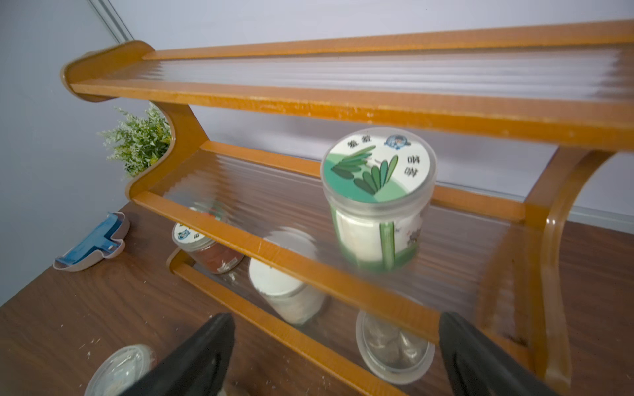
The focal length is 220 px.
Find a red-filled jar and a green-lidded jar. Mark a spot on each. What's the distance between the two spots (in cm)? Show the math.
Red-filled jar: at (212, 254), depth ≈ 35.3 cm
Green-lidded jar: at (379, 165), depth ≈ 15.7 cm
Difference in the image plane ≈ 24.4 cm
Depth difference = 35.3 − 15.7 = 19.6 cm
Total distance = √(difference in the image plane² + depth difference²) = √(24.4² + 19.6²) = 31.3 cm
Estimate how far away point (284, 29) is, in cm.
38.7
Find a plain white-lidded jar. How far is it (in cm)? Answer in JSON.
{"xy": [296, 300], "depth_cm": 26.3}
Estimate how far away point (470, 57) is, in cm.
13.6
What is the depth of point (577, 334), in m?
0.27
